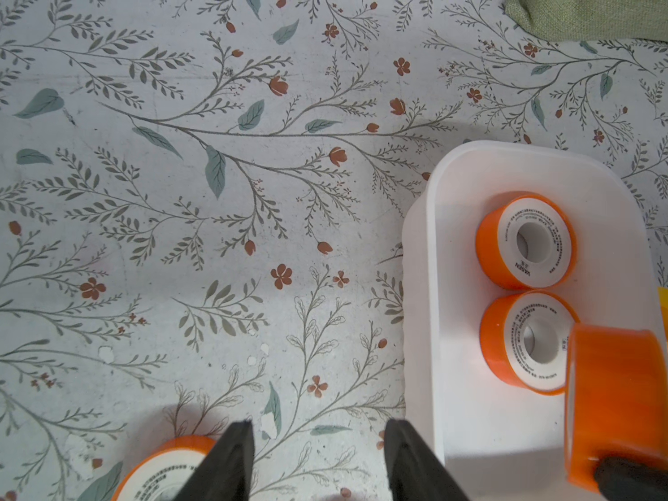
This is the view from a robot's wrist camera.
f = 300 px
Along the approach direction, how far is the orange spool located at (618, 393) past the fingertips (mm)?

23 mm ahead.

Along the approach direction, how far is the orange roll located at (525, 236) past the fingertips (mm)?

169 mm ahead.

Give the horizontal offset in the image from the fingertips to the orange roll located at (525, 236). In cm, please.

16 cm to the right, approximately.

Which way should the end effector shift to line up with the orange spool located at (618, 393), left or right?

My answer: right.

